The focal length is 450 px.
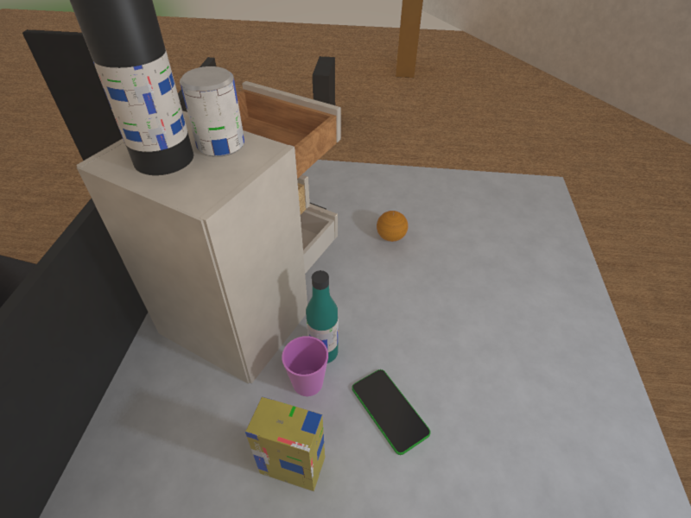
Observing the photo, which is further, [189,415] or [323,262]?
[323,262]

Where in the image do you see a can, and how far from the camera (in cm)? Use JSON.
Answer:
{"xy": [212, 110], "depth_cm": 62.8}

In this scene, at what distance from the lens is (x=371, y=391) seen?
0.86 meters

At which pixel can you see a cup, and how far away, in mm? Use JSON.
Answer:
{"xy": [306, 363], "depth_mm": 885}

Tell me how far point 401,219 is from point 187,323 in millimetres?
565

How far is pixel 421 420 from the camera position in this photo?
82.3cm

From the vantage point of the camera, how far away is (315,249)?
0.96 m

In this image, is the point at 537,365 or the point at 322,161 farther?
the point at 322,161

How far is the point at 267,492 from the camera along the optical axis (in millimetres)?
742

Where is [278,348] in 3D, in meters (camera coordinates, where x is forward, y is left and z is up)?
(0.933, 0.139, -0.186)

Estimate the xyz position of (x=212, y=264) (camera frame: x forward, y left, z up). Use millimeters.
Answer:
(640, 191, -8)

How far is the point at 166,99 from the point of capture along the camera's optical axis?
0.59m

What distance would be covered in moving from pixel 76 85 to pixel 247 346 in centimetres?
169.6

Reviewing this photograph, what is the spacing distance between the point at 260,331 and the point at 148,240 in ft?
0.85

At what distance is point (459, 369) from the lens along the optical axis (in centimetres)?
90.7

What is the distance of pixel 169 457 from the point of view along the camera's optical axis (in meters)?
0.78

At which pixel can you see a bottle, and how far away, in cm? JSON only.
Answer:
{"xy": [323, 314], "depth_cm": 80.6}

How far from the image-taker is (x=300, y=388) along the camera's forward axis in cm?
83.5

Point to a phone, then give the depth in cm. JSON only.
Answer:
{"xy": [390, 412], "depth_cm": 83.3}

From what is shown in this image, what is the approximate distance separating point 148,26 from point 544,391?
888 mm
